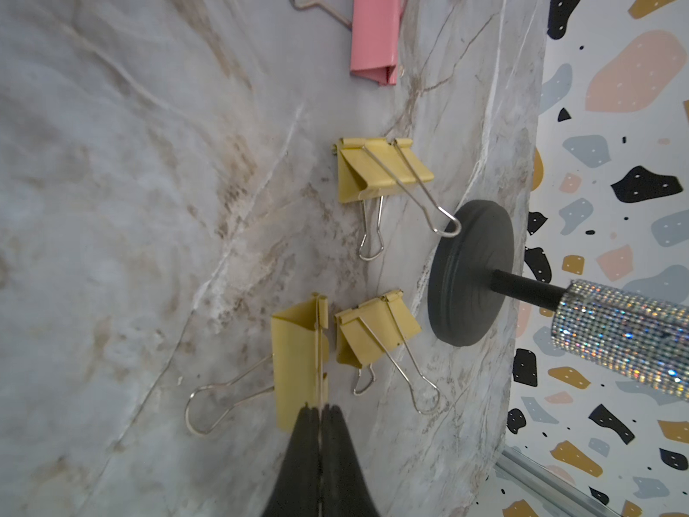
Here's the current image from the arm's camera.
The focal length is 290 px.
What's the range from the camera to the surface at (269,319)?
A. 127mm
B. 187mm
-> A
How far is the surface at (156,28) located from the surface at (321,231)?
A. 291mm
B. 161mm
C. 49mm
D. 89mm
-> D
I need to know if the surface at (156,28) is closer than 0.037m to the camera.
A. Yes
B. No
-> B
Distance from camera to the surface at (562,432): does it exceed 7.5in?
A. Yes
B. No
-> A
